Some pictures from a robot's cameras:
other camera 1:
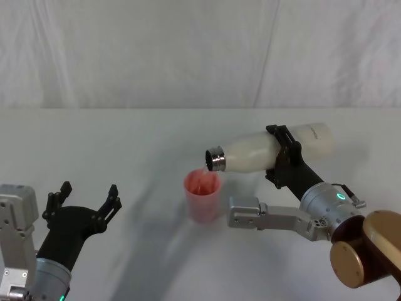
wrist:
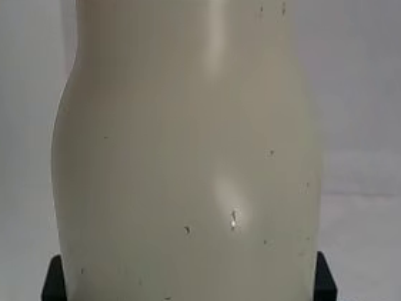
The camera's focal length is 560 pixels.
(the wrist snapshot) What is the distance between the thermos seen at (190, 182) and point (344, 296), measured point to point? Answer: around 0.443 m
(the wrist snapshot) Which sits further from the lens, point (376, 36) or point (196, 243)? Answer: point (376, 36)
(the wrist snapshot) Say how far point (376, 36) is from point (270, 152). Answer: around 0.408 m
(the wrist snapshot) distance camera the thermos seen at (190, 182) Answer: around 0.119 m
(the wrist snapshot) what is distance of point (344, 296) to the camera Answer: around 0.525 m
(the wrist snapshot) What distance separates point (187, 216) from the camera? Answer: around 0.122 m
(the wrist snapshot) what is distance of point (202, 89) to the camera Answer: around 0.114 m
